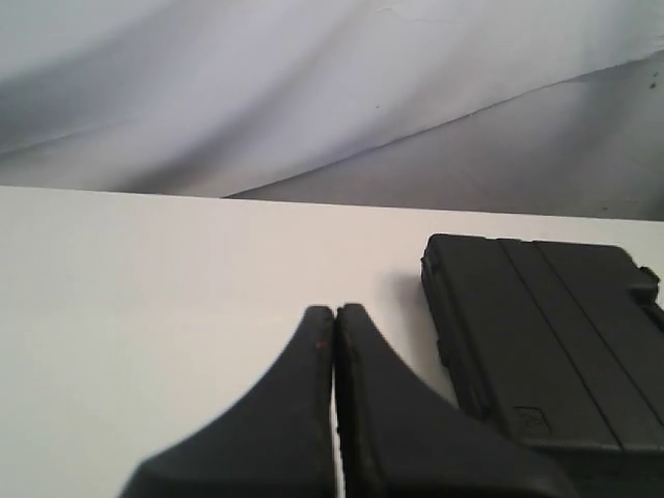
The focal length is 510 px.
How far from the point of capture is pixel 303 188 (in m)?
1.009

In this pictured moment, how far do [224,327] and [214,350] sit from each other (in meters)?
0.030

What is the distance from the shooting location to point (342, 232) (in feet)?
2.105

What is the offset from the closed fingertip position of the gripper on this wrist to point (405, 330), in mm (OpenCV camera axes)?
(69, 68, 366)

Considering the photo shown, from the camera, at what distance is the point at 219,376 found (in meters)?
0.417

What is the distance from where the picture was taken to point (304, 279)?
0.546 metres

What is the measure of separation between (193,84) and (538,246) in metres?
0.633

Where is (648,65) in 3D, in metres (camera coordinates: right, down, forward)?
(0.582, -0.292, 0.943)

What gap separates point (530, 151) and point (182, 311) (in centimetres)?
78.2

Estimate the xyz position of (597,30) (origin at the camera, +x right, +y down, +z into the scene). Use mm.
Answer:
(469, -343, 907)

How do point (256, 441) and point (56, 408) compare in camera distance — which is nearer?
point (256, 441)

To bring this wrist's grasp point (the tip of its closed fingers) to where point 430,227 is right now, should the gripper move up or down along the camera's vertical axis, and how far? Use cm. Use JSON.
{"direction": "up", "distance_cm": 2.9}

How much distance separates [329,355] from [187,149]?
0.908 meters

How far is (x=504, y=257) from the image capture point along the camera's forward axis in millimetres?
515

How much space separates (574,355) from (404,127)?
2.080 feet

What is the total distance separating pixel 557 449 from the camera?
320 mm

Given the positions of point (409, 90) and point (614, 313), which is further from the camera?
point (409, 90)

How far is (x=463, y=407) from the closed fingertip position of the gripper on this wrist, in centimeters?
31.1

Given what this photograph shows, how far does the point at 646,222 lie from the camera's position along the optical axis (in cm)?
74.4

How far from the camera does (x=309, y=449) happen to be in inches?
2.38

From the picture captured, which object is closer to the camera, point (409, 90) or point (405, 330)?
point (405, 330)

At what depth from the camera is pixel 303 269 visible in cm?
56.4

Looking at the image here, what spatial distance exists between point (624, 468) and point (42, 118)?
96.0 centimetres

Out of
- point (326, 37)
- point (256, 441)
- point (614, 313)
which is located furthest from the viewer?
point (326, 37)

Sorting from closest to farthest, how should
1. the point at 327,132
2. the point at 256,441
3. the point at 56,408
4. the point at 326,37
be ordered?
the point at 256,441, the point at 56,408, the point at 326,37, the point at 327,132

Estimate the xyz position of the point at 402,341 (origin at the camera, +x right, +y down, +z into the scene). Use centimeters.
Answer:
(6.6, 10.7, 47.1)

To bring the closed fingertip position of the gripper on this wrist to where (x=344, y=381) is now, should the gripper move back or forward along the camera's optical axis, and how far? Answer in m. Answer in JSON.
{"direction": "back", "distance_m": 0.025}
